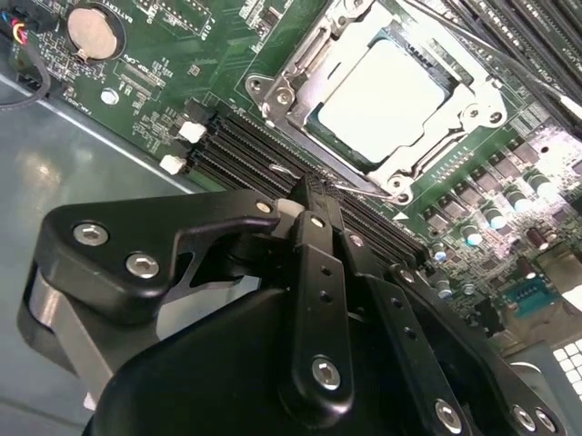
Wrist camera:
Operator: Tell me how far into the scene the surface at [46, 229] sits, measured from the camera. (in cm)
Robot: 6.7cm
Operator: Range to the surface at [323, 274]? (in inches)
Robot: 3.6in
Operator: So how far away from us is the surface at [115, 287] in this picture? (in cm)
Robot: 6.4cm
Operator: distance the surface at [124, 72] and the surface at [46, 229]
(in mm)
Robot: 120mm
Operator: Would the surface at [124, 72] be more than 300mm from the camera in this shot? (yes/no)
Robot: no
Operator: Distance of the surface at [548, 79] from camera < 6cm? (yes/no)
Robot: no
